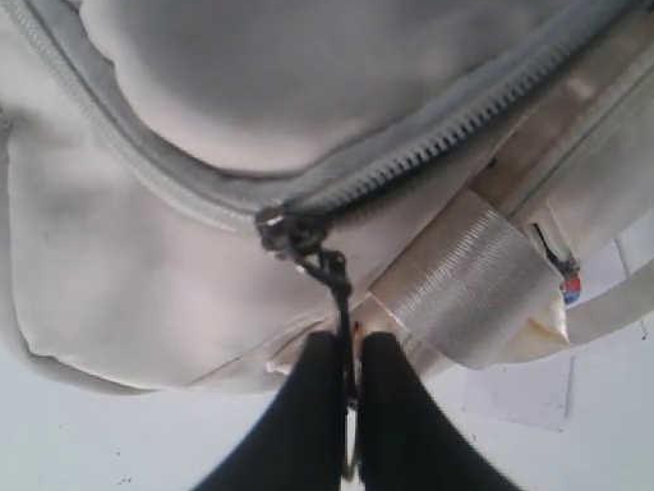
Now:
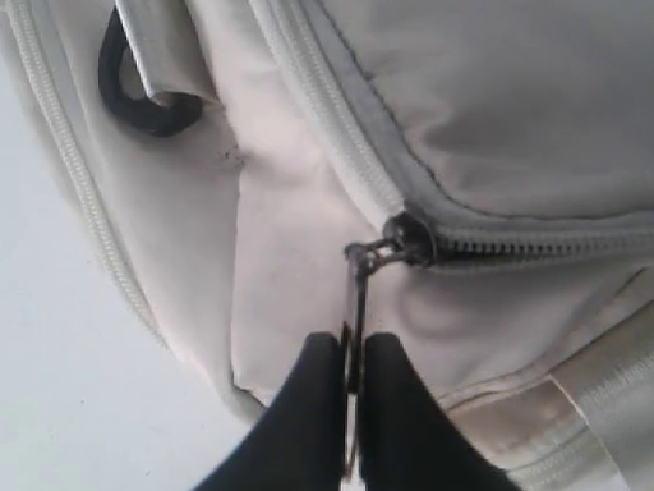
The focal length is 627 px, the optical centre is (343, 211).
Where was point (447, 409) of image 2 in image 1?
[275, 345]
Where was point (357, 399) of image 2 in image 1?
on the gripper
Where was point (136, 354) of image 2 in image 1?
hidden
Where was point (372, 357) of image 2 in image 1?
on the gripper
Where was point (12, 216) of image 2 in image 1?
out of view
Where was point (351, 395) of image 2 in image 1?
on the gripper
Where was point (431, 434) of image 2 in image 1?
on the gripper
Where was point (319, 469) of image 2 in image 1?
on the gripper
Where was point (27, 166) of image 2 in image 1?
out of view
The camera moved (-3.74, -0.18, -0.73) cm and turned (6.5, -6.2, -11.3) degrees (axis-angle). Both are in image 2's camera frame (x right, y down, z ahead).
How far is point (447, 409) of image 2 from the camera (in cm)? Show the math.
In image 1: (275, 345)
Lens distortion: small
Without the rotation = (275, 345) rotated by (-6.5, 6.2, 11.3) degrees = (309, 410)
Parallax in x = 309 − 447 = -138 px
Pixels from centre = 309 − 343 = -34 px
Depth = (focal length × move right − pixels from centre × move ahead) ÷ parallax = (627 × (-3.74) − (-34) × (-0.73)) ÷ (-138) = (-2344.98 − 24.82) ÷ (-138) = -2369.8 ÷ (-138) = 17.2 cm
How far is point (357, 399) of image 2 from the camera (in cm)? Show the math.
In image 1: it moves with the camera, so can't triangulate
Depth by eye ≈ 10.3 cm
